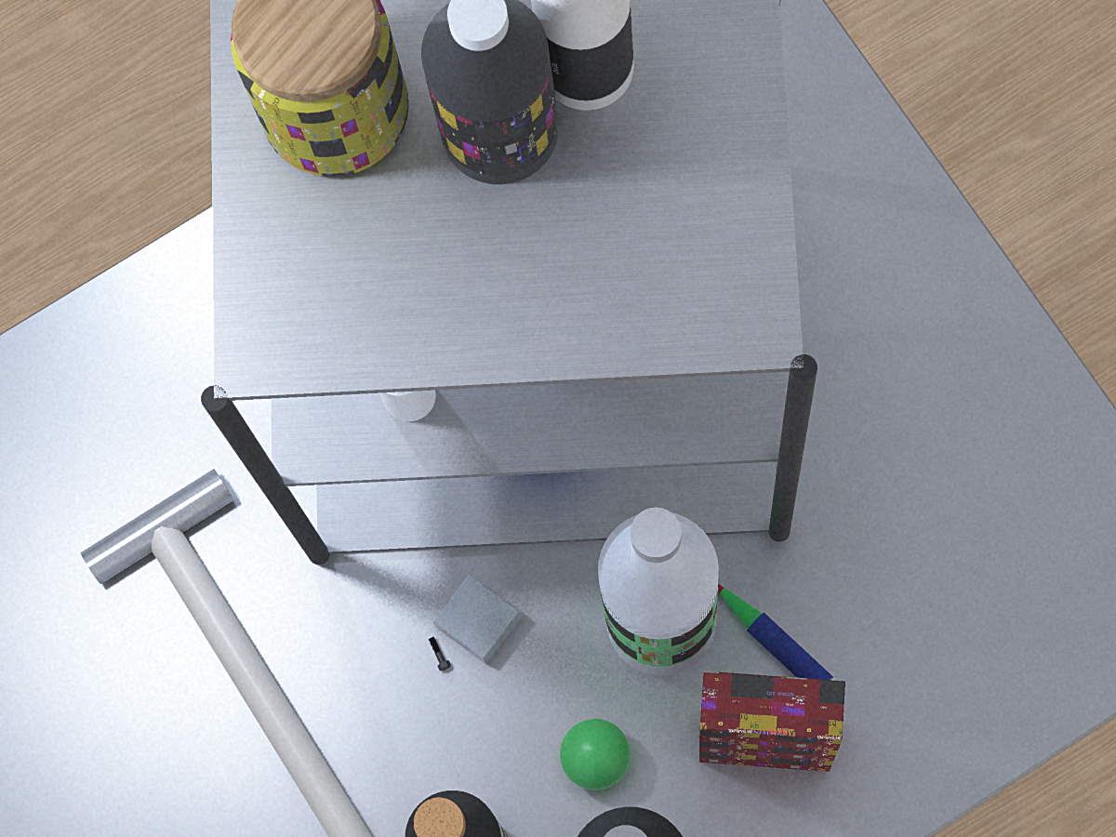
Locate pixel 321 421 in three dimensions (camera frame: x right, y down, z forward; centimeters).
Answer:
(-14.9, 0.2, 171.1)

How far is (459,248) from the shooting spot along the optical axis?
4.958ft

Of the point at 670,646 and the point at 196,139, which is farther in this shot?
the point at 196,139

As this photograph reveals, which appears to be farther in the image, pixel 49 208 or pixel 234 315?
pixel 49 208

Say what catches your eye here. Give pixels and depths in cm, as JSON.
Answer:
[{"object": "marker", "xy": [776, 639], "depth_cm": 186.8}, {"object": "block", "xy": [477, 618], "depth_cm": 187.7}]

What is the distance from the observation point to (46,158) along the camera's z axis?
291.0 centimetres

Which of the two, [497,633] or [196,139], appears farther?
[196,139]

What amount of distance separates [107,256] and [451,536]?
108.2cm

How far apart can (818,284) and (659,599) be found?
0.363m

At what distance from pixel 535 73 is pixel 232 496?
0.613 m

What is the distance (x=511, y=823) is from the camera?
6.113ft

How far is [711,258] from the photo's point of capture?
1.503m

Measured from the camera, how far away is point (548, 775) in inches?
73.63

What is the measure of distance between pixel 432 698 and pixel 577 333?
1.542 ft

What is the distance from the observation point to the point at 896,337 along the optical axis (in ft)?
6.349

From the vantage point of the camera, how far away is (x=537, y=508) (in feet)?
6.265

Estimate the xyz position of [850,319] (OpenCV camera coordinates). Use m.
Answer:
(0.208, -0.071, 1.940)

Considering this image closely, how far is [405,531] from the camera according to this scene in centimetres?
191.0
